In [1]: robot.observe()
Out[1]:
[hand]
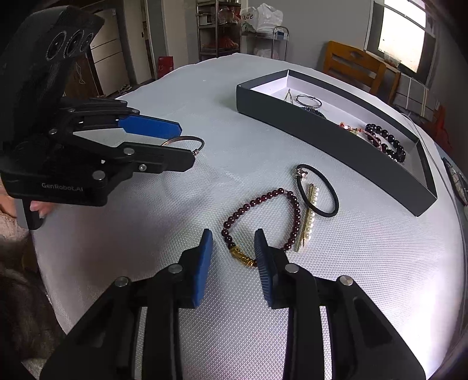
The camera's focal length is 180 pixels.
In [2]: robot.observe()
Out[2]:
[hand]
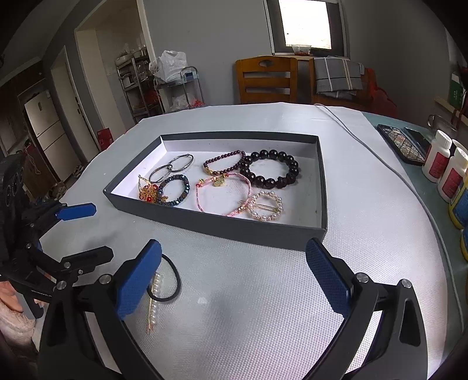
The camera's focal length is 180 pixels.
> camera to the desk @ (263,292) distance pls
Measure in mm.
138 mm
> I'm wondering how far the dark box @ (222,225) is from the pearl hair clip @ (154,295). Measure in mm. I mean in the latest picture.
100 mm
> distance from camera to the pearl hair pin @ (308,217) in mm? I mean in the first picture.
135 mm
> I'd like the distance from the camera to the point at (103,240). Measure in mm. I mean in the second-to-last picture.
124 mm
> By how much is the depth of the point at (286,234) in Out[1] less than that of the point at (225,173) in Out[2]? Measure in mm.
131 mm
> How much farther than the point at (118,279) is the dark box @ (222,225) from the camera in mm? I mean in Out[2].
102 mm
